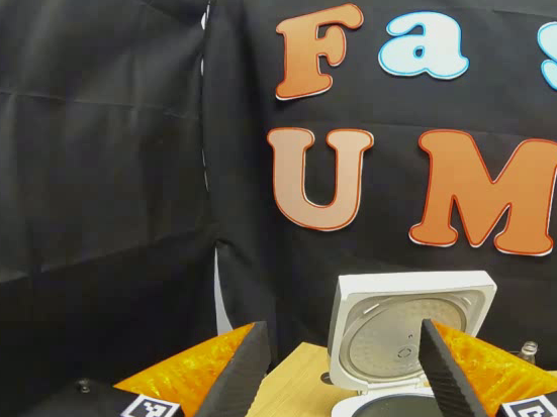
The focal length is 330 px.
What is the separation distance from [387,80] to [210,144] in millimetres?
591

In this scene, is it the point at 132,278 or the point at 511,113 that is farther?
the point at 132,278

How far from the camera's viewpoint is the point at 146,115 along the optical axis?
0.81m

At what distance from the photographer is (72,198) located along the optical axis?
2.011ft

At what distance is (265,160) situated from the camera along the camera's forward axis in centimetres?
98.6

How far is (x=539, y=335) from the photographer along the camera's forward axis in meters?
0.57

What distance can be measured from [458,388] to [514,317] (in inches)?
30.78

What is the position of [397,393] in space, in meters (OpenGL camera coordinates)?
(0.174, -0.345, -0.417)

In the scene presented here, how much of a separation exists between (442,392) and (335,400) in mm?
664

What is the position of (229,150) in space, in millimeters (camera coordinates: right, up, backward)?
(-159, 205, -1007)

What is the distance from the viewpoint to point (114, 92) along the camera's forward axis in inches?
27.54

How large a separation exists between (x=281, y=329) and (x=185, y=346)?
0.36 m

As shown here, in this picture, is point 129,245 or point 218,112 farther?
point 218,112

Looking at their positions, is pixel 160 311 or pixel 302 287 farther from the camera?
pixel 302 287

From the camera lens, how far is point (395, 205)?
0.75 metres

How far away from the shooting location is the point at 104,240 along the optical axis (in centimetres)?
69.1

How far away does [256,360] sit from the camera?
13.6 centimetres

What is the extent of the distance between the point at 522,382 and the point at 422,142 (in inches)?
27.91

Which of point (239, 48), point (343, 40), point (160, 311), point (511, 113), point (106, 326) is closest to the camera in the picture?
point (511, 113)

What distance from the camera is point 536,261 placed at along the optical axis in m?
0.57

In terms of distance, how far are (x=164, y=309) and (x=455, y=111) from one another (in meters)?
0.98

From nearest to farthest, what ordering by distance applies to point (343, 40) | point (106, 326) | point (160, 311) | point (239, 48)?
point (106, 326), point (343, 40), point (160, 311), point (239, 48)

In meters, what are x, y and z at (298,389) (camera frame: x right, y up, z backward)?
(0.025, -0.487, -0.657)
